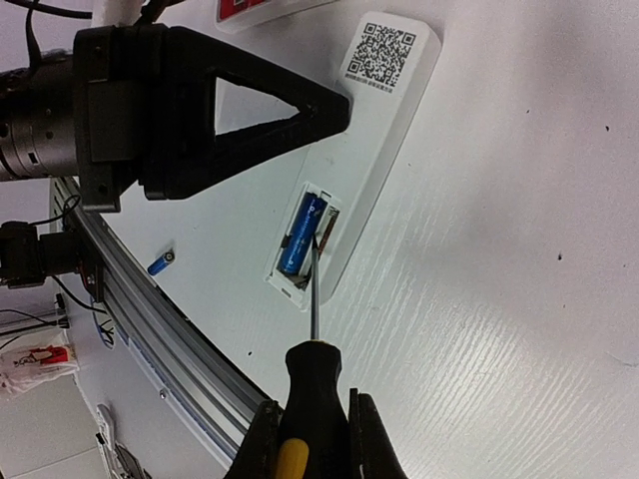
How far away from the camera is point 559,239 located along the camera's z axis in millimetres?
113

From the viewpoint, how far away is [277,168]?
7.84 inches

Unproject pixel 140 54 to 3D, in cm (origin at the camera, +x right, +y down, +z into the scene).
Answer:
(-5.7, -6.2, 9.3)

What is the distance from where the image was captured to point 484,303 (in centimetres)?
13.5

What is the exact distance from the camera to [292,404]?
85 millimetres

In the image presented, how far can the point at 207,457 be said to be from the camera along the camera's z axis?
0.289 m

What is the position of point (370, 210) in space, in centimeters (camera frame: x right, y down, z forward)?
(2.8, -1.4, 16.3)

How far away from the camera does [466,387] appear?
0.469 feet

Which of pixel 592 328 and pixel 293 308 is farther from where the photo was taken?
pixel 293 308

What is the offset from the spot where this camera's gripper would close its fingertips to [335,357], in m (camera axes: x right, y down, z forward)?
(0.008, -0.016, 0.008)

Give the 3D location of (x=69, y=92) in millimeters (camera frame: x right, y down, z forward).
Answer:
(-96, -58, 103)

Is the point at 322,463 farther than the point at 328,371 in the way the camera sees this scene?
No

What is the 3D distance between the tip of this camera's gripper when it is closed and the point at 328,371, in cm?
1.5

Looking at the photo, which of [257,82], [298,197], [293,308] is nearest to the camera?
[257,82]

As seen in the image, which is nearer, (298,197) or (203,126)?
(203,126)

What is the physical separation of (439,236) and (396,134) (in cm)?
4.9

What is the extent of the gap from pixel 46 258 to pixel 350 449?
19.21 inches

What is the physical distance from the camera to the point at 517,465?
0.126m

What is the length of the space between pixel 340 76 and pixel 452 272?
0.101 meters

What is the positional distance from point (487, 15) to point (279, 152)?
0.113 metres

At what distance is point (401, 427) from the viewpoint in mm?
167

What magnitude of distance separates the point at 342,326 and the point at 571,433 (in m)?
0.134

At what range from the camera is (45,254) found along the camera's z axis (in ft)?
1.238

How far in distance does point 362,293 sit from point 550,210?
0.099m

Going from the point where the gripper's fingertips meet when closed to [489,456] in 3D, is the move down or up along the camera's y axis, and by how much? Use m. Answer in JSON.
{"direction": "down", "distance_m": 0.059}

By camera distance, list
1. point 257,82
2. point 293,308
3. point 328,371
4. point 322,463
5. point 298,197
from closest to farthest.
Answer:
point 322,463
point 328,371
point 257,82
point 298,197
point 293,308

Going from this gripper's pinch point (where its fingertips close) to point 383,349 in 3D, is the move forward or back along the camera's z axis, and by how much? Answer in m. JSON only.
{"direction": "forward", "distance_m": 0.076}
